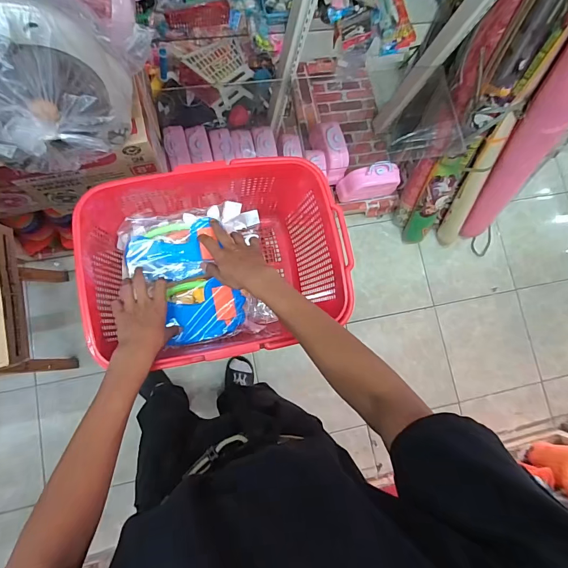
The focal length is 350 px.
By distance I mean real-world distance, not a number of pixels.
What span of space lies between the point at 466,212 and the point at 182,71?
116.4 cm

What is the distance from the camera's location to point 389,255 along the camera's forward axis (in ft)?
4.954

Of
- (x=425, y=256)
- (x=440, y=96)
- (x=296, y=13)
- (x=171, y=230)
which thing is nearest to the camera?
(x=171, y=230)

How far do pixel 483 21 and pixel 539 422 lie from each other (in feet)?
4.727

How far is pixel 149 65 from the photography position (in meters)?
1.241

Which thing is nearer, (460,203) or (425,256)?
(460,203)

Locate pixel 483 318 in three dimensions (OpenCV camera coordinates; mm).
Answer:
(815, 137, 1522)

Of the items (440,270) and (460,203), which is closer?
(460,203)

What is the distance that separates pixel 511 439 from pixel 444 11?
5.090 ft

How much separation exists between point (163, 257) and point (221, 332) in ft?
0.549

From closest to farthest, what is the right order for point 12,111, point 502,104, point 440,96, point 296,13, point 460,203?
1. point 12,111
2. point 296,13
3. point 502,104
4. point 440,96
5. point 460,203

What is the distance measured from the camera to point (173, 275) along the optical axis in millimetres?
614

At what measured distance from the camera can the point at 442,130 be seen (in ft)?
3.841

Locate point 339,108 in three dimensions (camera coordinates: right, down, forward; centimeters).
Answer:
(22.6, -73.4, 144.9)

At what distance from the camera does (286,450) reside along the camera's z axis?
1.206 ft

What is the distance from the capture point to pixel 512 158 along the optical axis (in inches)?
46.68

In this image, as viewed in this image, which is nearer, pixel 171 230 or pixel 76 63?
pixel 76 63

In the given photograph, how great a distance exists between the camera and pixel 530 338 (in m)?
1.580

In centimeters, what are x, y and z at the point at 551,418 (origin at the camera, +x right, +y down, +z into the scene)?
(107.1, 53.8, 153.0)

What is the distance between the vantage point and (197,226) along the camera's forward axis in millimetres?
625

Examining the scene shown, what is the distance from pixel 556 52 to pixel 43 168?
1.207m

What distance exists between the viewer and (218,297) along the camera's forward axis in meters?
0.613

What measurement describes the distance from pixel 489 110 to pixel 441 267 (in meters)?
0.665
